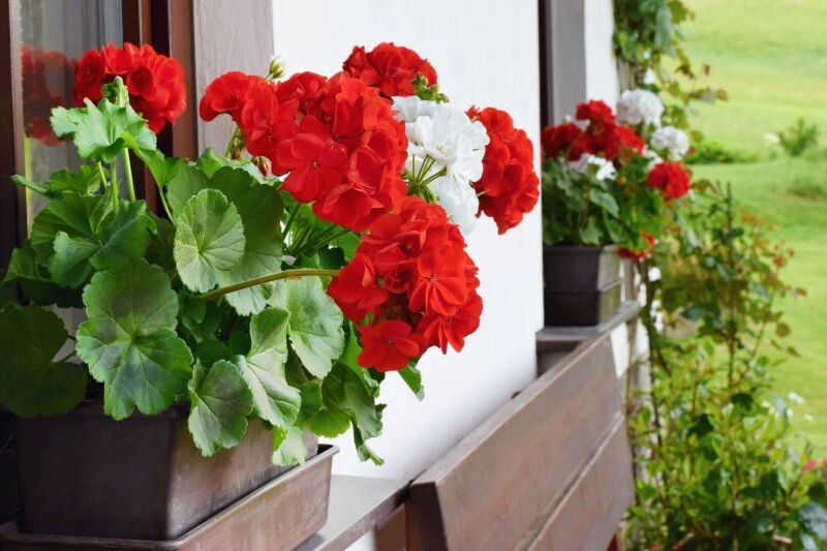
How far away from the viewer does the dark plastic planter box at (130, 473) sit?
About 117.0 cm.
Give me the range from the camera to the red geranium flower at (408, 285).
About 114.9 cm.
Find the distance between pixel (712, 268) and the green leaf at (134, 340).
About 346.9 cm.
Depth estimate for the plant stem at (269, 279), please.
About 120.1 cm.
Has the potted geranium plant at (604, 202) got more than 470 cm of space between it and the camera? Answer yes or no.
No.
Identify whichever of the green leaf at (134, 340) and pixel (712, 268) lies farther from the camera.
Pixel (712, 268).
